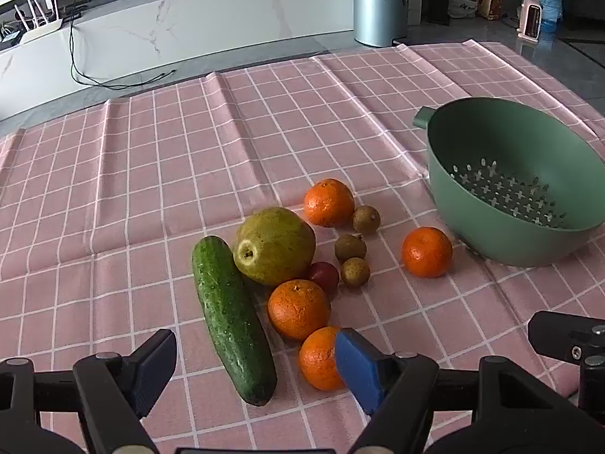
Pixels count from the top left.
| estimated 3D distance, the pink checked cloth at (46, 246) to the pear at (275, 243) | 257 mm |
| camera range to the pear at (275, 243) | 299 mm |
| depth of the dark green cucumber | 275 mm |
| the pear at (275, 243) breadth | 60 mm |
